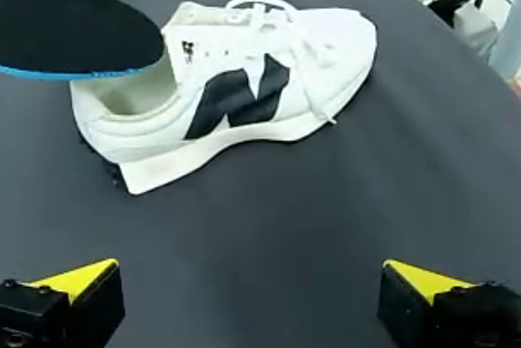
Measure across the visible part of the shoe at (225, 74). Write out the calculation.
Physical span ≈ 12.1 cm
Edges: (202, 6), (247, 139)
Span in pixels = √((247 - 202)² + (139 - 6)²) = 140 px
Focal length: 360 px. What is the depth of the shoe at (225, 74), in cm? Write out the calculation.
Depth = focal length · physical span / span in pixels = 360 · 12.1 / 140 = 31.1 cm
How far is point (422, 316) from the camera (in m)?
0.076
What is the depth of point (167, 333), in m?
0.244
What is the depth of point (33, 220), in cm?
31.1
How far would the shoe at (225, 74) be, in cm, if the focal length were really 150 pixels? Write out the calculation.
Depth = focal length · physical span / span in pixels = 150 · 12.1 / 140 = 13.0 cm
